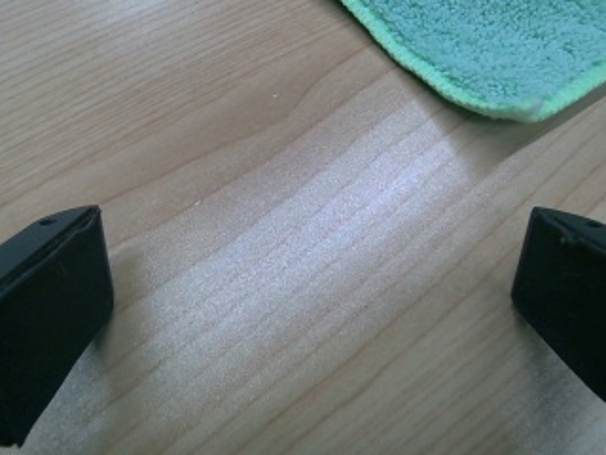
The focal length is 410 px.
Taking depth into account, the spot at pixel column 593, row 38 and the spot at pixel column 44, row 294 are 0.16 m apart.
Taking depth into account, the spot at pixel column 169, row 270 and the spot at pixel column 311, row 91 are 0.06 m apart.
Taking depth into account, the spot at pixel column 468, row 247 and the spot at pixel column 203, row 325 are 0.07 m apart.
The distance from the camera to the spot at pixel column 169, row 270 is 0.10 m.
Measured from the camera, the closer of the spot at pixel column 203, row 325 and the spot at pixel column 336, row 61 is the spot at pixel column 203, row 325.
